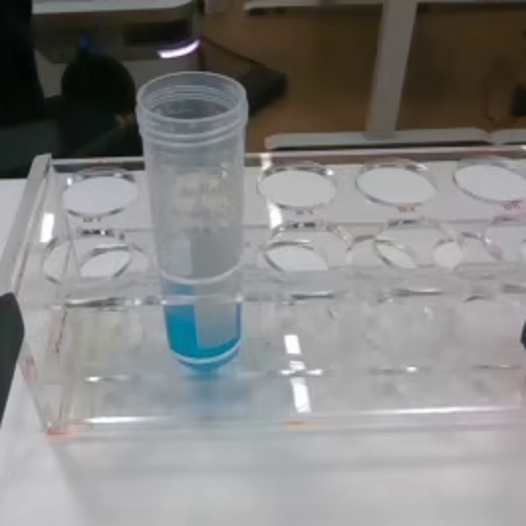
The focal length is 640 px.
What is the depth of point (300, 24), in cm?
223.2
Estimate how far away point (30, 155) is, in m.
0.474
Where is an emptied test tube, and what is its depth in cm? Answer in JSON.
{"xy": [191, 104], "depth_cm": 18.2}
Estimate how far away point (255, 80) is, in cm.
185.4
